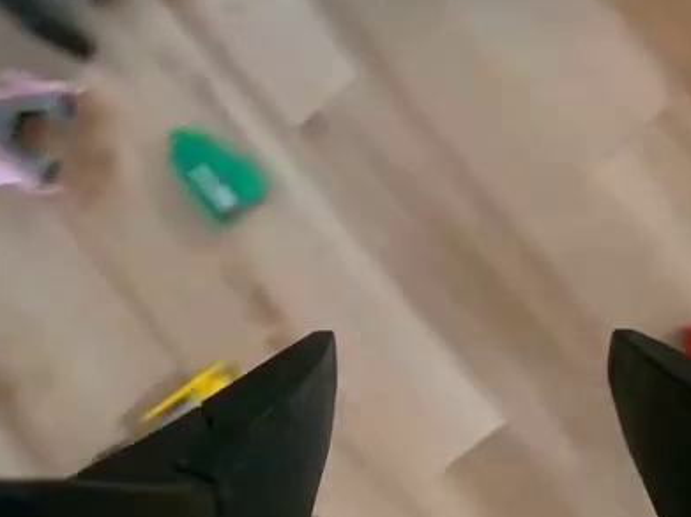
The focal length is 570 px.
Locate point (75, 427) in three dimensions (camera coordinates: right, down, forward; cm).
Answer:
(-11.8, 7.5, 27.1)

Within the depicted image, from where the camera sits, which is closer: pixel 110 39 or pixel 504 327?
pixel 504 327

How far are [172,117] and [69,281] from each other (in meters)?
0.085

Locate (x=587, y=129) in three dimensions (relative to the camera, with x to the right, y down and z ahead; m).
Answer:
(0.092, -0.049, 0.207)

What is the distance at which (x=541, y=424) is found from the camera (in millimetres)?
217

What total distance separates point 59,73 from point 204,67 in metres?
0.066

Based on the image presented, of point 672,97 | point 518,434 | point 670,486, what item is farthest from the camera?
point 518,434

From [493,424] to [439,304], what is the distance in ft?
0.173

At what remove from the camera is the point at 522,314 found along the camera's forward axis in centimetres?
21.7

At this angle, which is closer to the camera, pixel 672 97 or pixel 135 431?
pixel 672 97

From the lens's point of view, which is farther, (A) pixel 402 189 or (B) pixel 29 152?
(B) pixel 29 152

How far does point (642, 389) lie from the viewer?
87 millimetres

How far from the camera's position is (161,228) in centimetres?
25.5

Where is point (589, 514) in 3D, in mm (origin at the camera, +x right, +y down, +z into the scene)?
(96, 102, 215)

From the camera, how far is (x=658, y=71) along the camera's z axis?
7.82 inches

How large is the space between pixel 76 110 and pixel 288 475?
0.752 ft

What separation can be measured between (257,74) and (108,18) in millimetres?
70

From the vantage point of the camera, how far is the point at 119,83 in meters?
0.256

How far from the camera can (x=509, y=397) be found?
0.722ft

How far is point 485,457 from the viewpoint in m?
0.224

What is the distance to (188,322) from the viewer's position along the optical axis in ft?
0.834

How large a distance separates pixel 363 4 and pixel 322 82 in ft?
0.113

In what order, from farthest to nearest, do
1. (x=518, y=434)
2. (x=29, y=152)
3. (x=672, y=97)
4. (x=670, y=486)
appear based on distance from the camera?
(x=29, y=152) → (x=518, y=434) → (x=672, y=97) → (x=670, y=486)
